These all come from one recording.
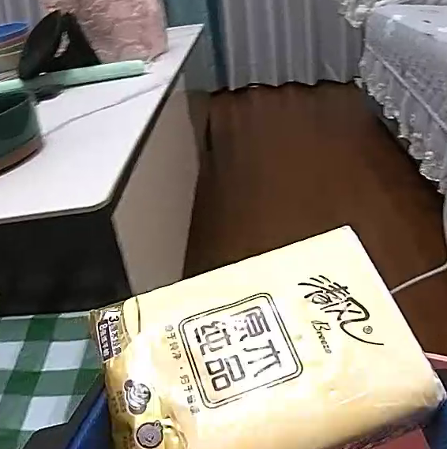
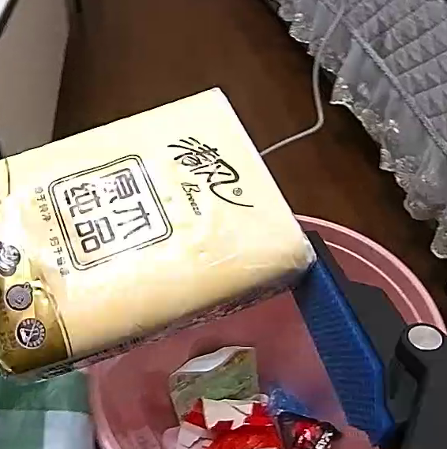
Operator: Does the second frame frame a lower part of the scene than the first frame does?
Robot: yes
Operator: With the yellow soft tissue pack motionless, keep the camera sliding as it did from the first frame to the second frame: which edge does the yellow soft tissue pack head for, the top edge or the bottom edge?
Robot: the top edge
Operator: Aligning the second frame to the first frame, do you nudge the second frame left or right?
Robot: right
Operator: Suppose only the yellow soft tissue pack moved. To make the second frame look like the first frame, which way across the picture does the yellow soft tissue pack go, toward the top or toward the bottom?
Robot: toward the bottom
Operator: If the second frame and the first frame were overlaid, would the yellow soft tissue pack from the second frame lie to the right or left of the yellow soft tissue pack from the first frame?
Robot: left
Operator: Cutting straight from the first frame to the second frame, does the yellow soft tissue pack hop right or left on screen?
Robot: left
